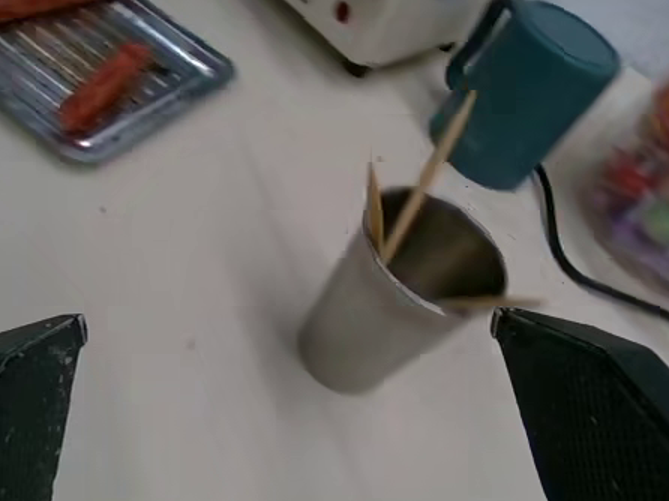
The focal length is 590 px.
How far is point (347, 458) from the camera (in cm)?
26.4
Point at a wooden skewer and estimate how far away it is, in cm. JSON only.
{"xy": [393, 236], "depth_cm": 24.0}
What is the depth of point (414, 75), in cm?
48.0
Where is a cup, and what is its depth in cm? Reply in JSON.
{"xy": [377, 315], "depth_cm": 23.1}
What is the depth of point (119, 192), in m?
0.31
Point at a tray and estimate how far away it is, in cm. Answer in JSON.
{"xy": [27, 63], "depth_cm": 32.7}
